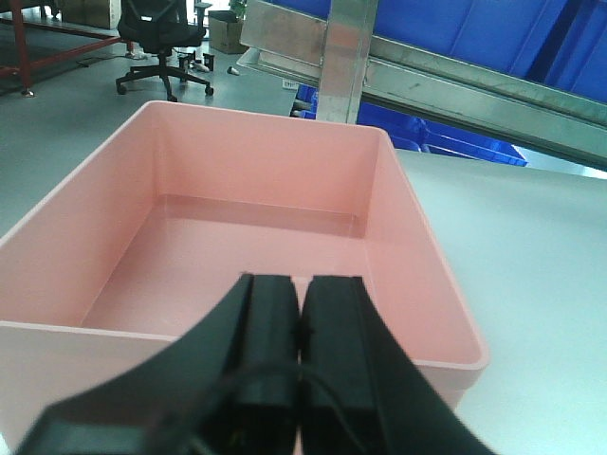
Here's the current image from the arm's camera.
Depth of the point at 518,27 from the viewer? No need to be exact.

71 centimetres

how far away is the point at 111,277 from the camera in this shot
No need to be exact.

37 centimetres

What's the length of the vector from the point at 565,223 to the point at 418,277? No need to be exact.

36 centimetres

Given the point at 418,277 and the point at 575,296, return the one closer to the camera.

the point at 418,277

